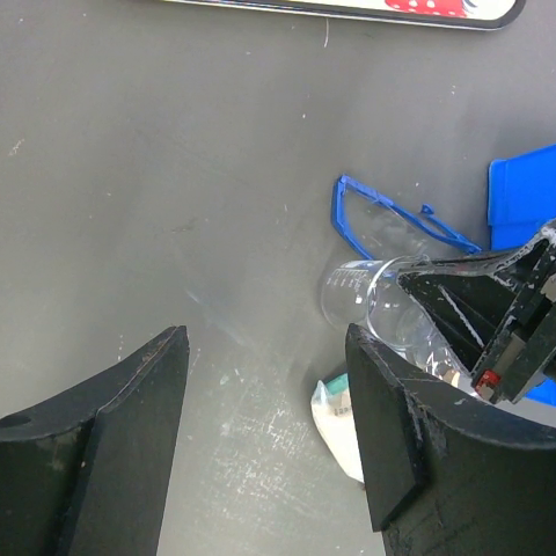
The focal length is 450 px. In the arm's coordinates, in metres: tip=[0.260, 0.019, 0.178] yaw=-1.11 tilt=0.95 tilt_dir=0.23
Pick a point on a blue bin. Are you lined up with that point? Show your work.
Blue bin: at (548, 182)
Going straight down, the gripper lands at: (191, 318)
Offset right in the picture ≈ 0.244 m
Offset up in the picture ≈ 0.096 m
Picture right, in the arm's axes = (cos(yaw), sin(yaw)) = (cos(-1.11), sin(-1.11)) = (0.445, -0.896)
Picture up, in the arm's axes = (-sin(yaw), cos(yaw)) = (0.896, 0.445)
Move = offset right × picture right + offset up × picture up = 0.244 × (0.445, -0.896) + 0.096 × (0.896, 0.445) = (0.195, -0.176) m
Goal = tip + move = (0.260, 0.019) + (0.195, -0.176) = (0.455, -0.157) m
Length of the move = √(0.195² + (-0.176)²) = 0.263 m
Lined up (within 0.02 m)? 0.263 ≥ 0.02, so no
